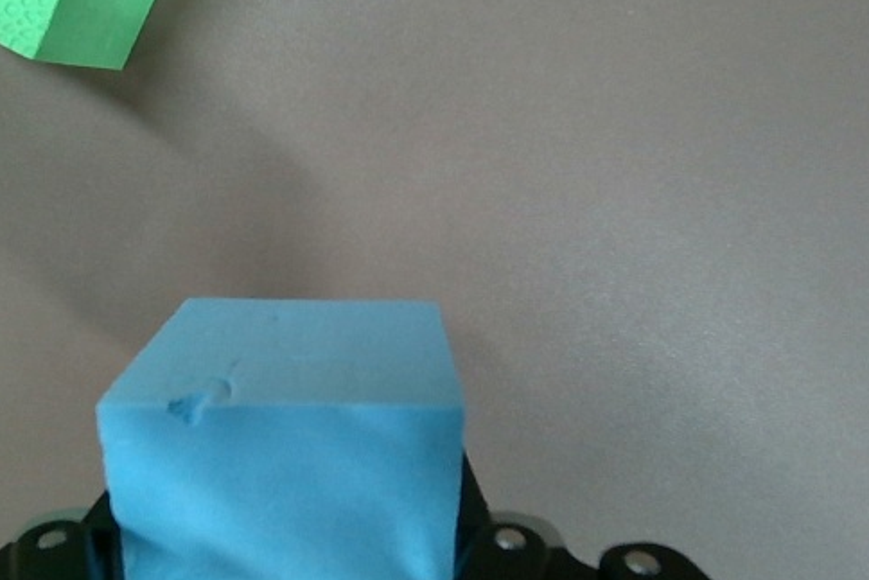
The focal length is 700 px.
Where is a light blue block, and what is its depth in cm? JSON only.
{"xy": [280, 437], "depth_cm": 11.1}
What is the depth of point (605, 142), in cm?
22.2
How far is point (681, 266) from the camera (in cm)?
22.9
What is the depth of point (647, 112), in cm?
22.0
